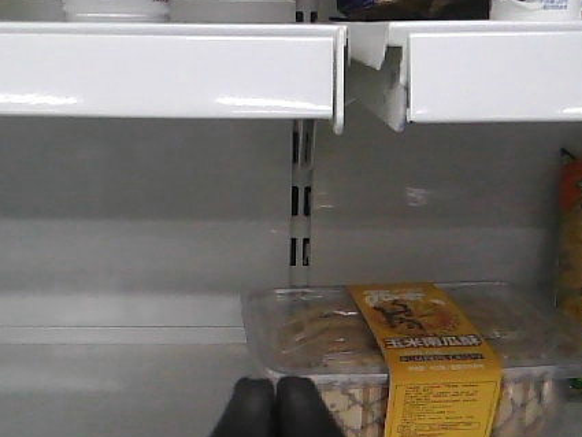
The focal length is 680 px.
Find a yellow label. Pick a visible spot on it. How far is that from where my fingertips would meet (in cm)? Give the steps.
Where the fingertips would meet: pixel (273, 427), depth ≈ 12.0 cm
Yellow label: pixel (445, 371), depth ≈ 42.9 cm
Forward = object depth - fingertip depth = 42.9 - 12.0 = 30.9 cm
Right of the fingertips ≈ 10.8 cm
Down from the fingertips ≈ 4.1 cm
Straight-line distance = √(forward² + right² + down²) = √(30.9² + 10.8² + 4.1²) = 33.0 cm
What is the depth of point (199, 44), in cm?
23.4
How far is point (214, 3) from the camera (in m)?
0.559
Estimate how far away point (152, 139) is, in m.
0.597
